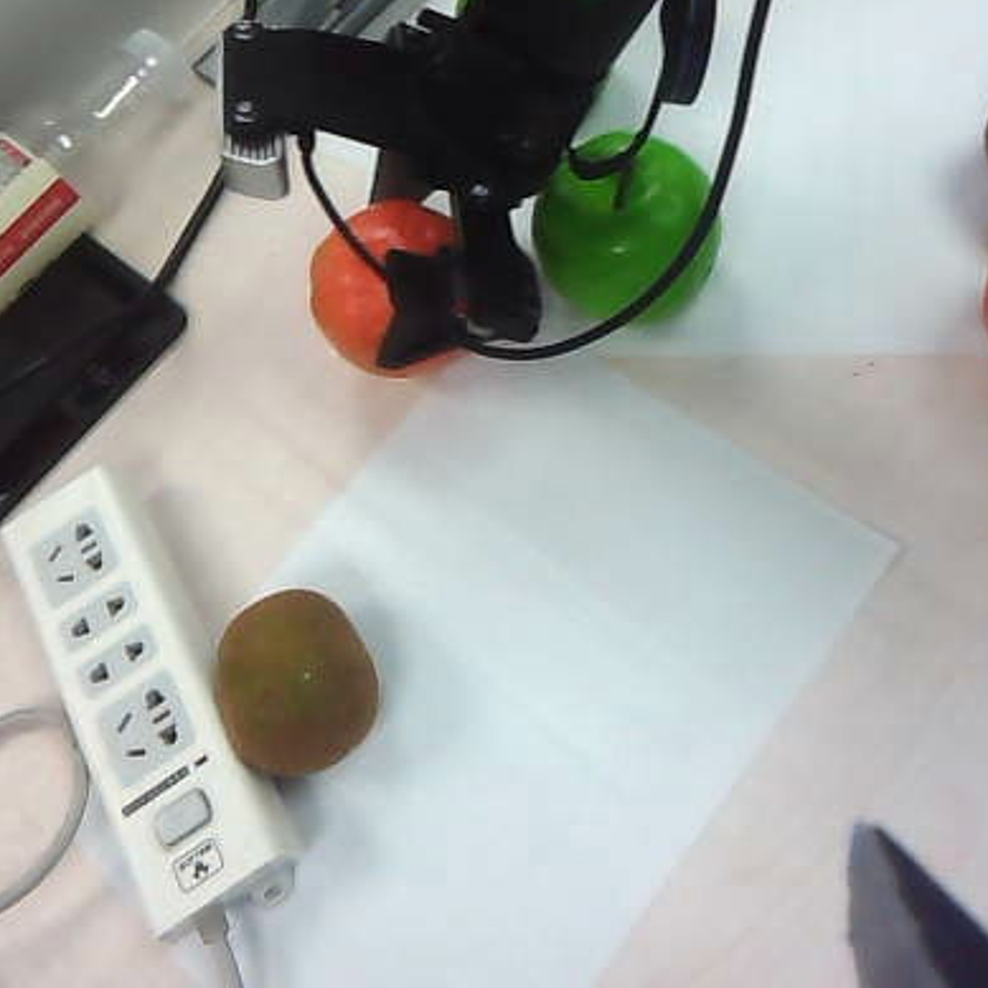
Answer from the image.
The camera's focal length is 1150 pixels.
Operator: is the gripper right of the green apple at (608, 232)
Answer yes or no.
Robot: No
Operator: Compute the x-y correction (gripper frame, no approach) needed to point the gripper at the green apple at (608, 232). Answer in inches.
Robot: 1.8 right, then 3.7 down
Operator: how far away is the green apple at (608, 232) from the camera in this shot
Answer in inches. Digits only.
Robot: 18.5
